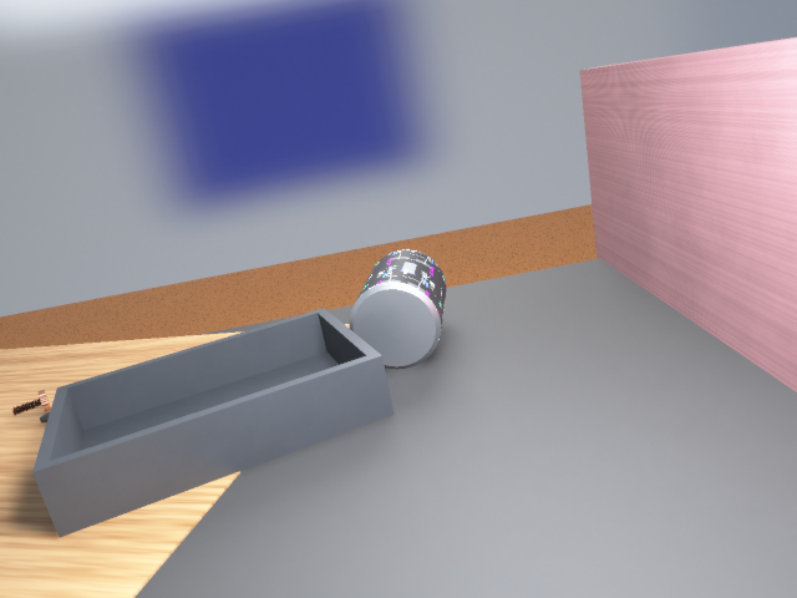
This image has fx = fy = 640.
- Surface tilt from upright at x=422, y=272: 49 degrees
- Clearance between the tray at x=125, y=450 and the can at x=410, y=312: 0.004 metres
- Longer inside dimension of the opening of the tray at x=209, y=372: 0.201 metres
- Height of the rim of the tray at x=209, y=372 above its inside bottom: 0.037 metres
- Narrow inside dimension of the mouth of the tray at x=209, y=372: 0.126 metres
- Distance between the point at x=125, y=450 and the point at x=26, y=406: 0.245 metres
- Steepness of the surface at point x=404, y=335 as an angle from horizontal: 90 degrees
